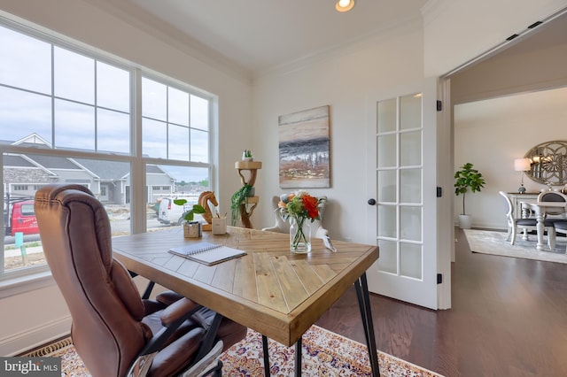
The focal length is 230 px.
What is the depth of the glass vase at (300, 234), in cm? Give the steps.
Opposite edges: (300, 218), (299, 254)
Real size ≈ 18.9 cm
Apparent size = √((300 - 299)² + (254 - 218)²) = 36 px
Depth = focal length × real size / apparent size = 230 × 18.9 / 36 = 120.8 cm
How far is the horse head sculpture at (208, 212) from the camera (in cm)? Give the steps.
Opposite edges: (200, 193), (211, 223)
Real size ≈ 24.9 cm
Apparent size = √((211 - 200)² + (223 - 193)²) = 32 px
Depth = focal length × real size / apparent size = 230 × 24.9 / 32 = 179.0 cm
